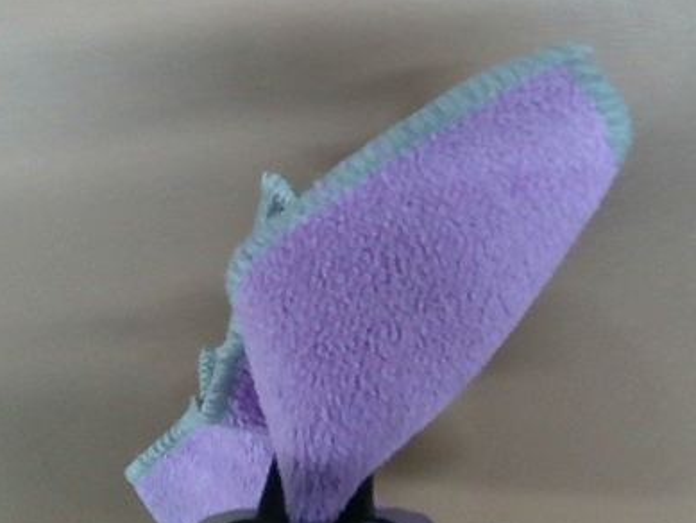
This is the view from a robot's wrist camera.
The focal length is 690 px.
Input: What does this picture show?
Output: It shows a soft purple cloth with a grey-green stitched border, gathered at the gripper in front of a plain beige-brown surface.
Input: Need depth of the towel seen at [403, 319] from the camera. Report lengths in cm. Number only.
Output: 12.9
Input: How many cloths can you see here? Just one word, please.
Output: One
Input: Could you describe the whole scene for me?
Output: A fuzzy purple cloth with grey-green stitched edging is bunched up at the bottom of the view, where dark gripper parts are visible. One broad part of it fans out toward the upper right, and a smaller part shows at the lower left. Behind it is a plain, blurry brownish-beige surface with soft shadows.
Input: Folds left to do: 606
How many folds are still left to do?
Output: There are 606 folds left to do.
